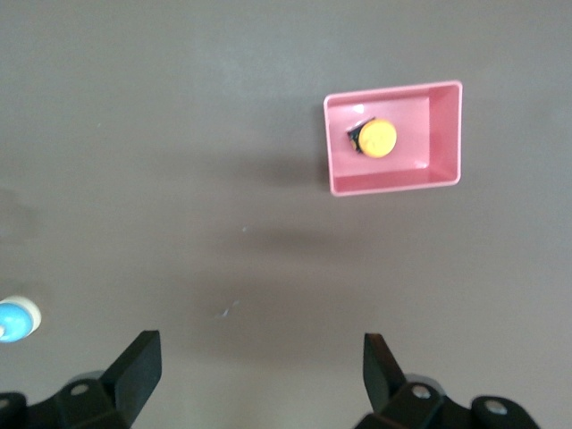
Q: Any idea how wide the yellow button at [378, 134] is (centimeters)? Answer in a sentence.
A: Edge to edge, the yellow button at [378, 134] spans 3.8cm.
